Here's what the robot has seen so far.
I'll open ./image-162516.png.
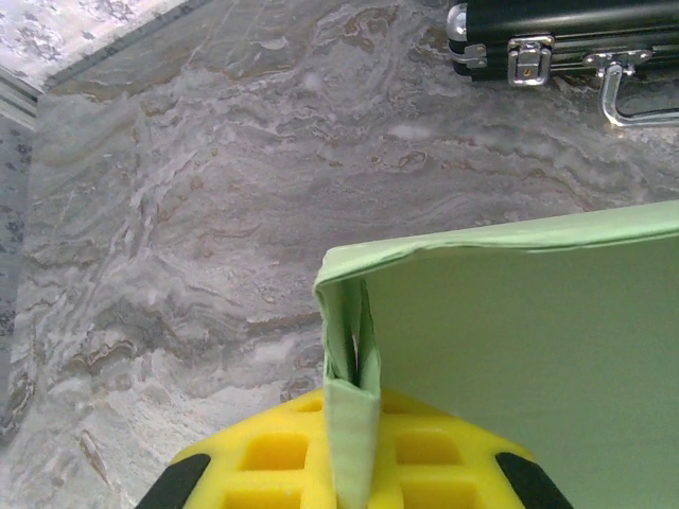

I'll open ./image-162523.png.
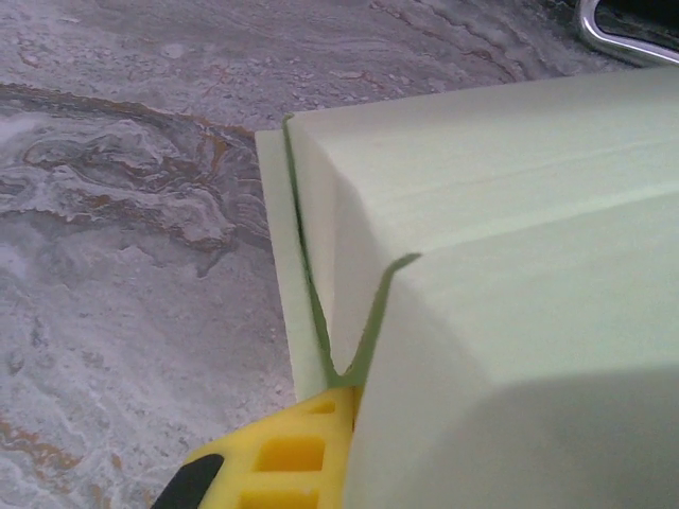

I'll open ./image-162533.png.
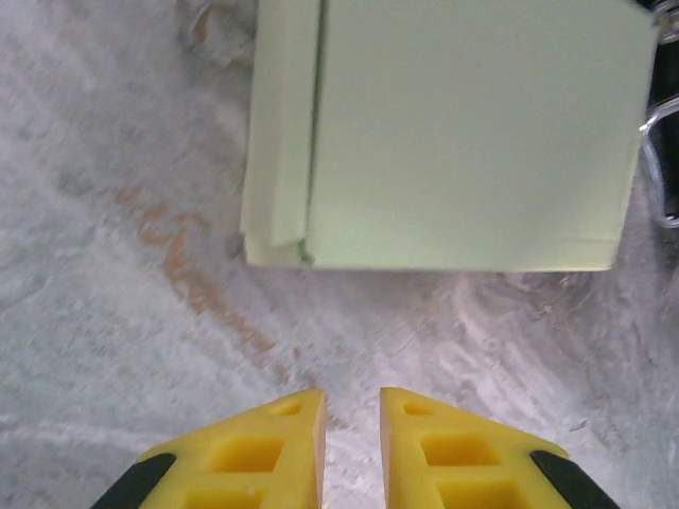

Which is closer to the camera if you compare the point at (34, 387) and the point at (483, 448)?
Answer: point at (483, 448)
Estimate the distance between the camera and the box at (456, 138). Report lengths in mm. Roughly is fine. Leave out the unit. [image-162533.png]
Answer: 120
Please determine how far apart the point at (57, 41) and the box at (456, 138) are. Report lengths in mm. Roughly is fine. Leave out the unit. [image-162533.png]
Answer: 107
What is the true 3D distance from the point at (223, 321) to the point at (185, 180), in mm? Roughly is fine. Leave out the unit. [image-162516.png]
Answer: 148
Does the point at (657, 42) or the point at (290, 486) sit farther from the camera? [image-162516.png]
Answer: point at (657, 42)
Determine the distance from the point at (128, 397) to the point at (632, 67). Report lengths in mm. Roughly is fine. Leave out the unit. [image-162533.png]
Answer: 213
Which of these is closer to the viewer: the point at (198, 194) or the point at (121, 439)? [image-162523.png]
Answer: point at (121, 439)
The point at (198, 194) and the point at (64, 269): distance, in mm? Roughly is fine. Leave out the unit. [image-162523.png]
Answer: 54
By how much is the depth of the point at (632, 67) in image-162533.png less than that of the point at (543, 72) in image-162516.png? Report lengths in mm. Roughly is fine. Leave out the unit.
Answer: 112
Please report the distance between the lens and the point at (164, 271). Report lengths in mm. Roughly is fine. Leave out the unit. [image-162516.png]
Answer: 371
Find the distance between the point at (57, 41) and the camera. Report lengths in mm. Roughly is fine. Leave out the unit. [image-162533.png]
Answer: 103
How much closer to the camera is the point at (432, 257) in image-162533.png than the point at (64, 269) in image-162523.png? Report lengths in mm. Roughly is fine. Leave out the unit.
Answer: 25
